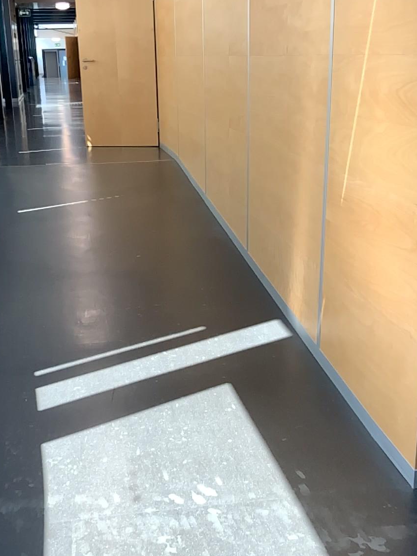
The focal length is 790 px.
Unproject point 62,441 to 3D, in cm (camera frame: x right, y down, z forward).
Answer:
(-62, 70, 332)

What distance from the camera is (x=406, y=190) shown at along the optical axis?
9.58 ft

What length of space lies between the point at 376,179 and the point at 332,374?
1.10 meters

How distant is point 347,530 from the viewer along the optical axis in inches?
107

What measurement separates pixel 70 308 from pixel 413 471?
8.02ft

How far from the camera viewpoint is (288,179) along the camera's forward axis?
4.38 metres

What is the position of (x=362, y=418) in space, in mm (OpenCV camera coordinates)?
(680, 625, 3468)

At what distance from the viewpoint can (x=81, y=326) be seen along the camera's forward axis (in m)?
4.46

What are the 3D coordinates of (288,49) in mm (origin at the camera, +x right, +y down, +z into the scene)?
(423, -1210, 4313)

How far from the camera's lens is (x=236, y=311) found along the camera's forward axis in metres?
4.69

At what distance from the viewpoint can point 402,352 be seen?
2942 millimetres

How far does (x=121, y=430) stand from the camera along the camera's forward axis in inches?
134

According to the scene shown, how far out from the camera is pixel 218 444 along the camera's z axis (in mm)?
3300

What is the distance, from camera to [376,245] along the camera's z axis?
3258 millimetres
